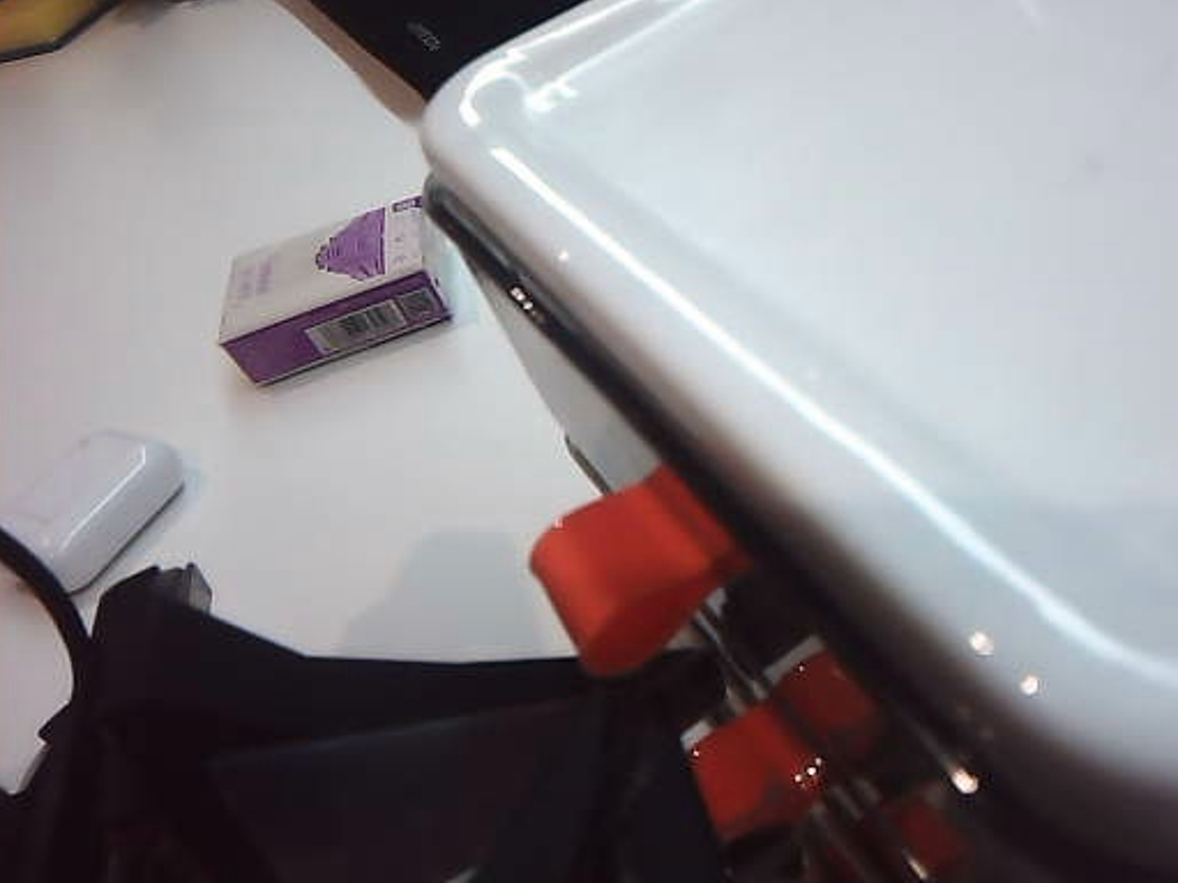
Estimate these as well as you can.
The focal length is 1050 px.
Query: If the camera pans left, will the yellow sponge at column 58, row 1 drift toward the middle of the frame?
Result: yes
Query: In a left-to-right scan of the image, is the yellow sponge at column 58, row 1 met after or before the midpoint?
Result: before
